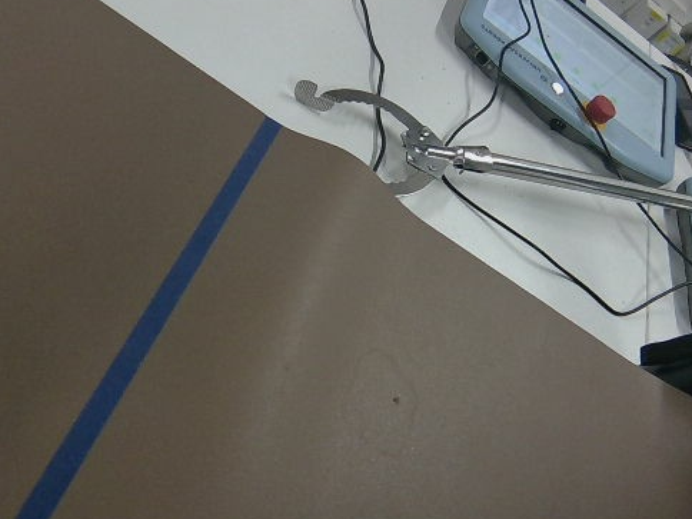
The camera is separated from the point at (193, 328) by 28.8 cm.
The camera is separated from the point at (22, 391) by 24.2 cm.
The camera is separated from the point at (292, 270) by 32.9 cm.
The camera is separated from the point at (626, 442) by 39.4 cm.
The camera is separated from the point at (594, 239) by 66.6 cm.
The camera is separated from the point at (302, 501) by 27.7 cm.
